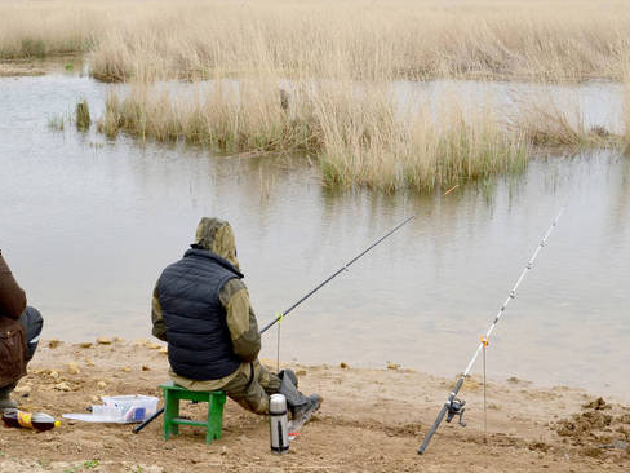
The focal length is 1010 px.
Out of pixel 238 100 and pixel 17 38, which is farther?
pixel 17 38

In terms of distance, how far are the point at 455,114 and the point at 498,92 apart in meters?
3.69

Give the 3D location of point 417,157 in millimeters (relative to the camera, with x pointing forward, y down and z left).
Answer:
(11508, -895, -1156)

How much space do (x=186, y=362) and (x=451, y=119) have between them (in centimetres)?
785

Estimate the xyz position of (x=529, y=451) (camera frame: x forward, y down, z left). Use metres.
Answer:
(4.63, 0.97, -0.97)

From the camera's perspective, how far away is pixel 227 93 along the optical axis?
14.2 meters

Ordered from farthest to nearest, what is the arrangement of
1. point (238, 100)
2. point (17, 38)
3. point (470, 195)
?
point (17, 38) → point (238, 100) → point (470, 195)

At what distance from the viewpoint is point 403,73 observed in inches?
731

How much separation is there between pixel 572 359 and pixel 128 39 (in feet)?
58.4

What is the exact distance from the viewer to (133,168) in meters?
13.2

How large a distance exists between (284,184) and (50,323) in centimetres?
547

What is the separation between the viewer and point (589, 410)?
5363mm

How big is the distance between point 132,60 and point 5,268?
15.4 metres

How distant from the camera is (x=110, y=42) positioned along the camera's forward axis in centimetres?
2117

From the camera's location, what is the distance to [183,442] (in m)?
4.67

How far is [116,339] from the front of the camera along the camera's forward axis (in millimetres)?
6636

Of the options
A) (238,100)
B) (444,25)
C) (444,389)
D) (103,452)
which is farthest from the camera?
(444,25)

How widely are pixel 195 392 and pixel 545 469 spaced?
5.15 feet

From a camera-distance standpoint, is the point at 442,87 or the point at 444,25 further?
the point at 444,25

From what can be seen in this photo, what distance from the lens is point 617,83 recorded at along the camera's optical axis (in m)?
19.0

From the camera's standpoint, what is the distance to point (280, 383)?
4.87 m

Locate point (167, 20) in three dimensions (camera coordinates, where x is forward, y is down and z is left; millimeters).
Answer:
(25339, -5411, 3699)

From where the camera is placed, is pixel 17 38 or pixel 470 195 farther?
pixel 17 38
